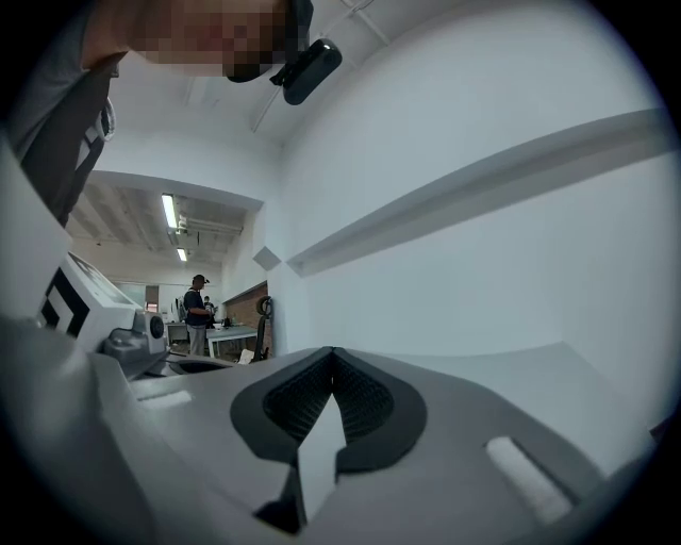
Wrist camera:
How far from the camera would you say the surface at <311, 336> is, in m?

1.41

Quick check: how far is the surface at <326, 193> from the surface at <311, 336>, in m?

1.23

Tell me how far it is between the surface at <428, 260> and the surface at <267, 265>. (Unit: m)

1.52

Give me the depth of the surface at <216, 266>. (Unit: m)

5.85

